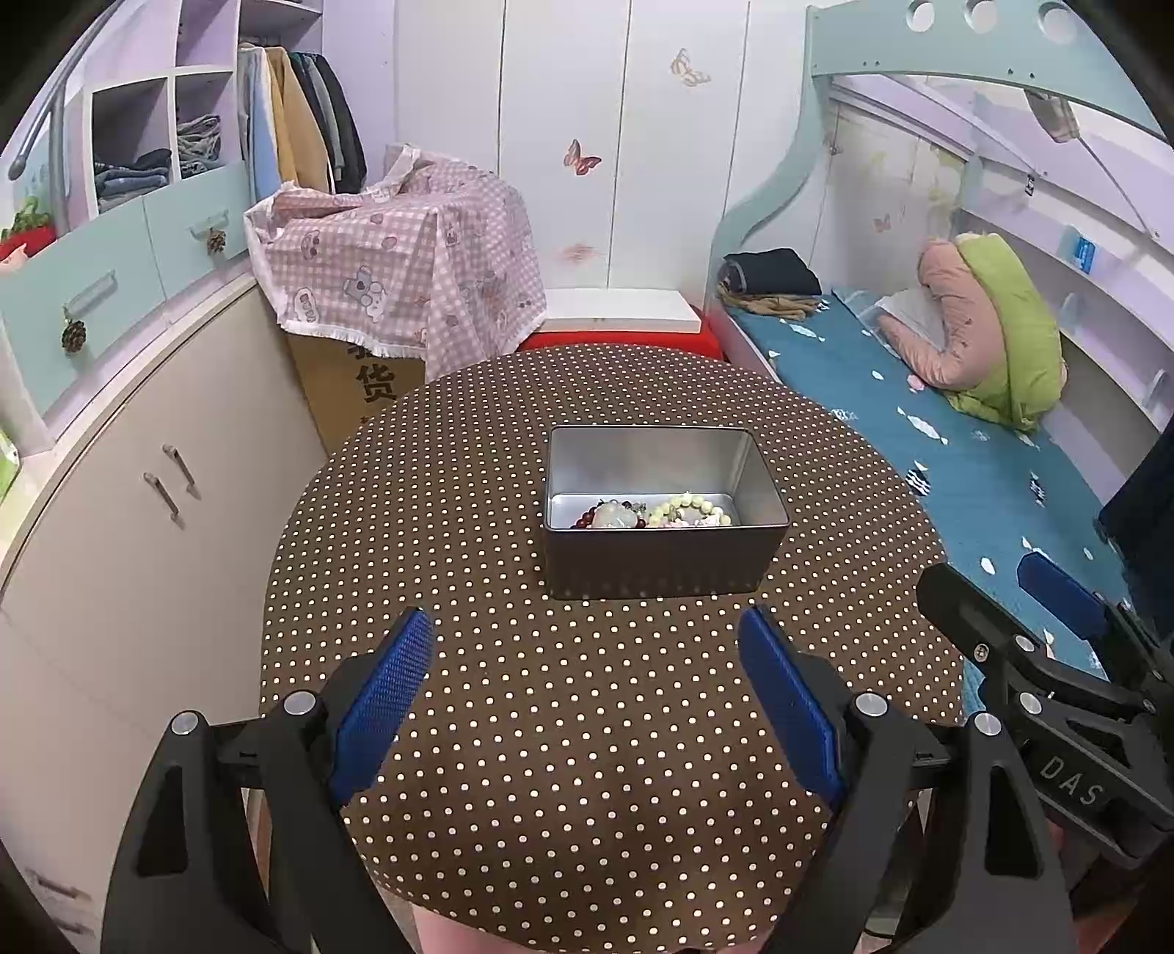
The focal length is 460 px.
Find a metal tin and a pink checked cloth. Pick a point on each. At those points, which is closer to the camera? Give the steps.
Metal tin: at (593, 461), depth: about 33.1 cm
Pink checked cloth: at (425, 263), depth: about 77.0 cm
Depths: 33.1 < 77.0
Closer: metal tin
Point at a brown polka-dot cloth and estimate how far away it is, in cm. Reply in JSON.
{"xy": [585, 783], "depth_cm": 20.5}
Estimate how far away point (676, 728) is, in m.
0.228
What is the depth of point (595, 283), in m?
1.581
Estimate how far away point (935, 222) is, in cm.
127.5
